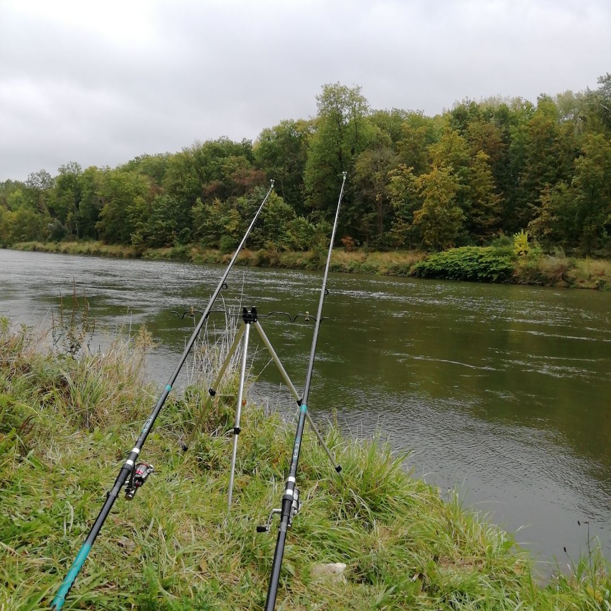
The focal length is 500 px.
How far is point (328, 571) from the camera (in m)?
2.77
